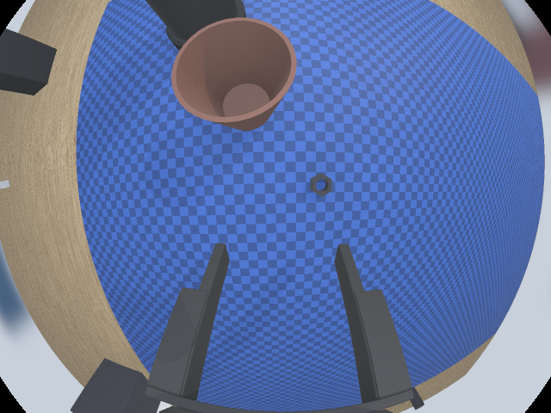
The nut at pixel x=326, y=187 vs the cup at pixel x=234, y=72, which is nearer the lens?
Answer: The cup
If I'm looking through this camera, how far away is point x=204, y=245, in centimetres?
Answer: Around 20.5 centimetres
how far away is the cup at pixel x=234, y=72 from the nut at pixel x=326, y=187
(Unit: centimetres)
Answer: Around 13.7 centimetres
Tell me how far into the scene point x=203, y=227 sits, measured from the camera. (Unit: centimetres)
Answer: Around 20.1 centimetres
So how far away from us is point x=294, y=266 in this picture, in centimetres?
Answer: Around 21.3 centimetres
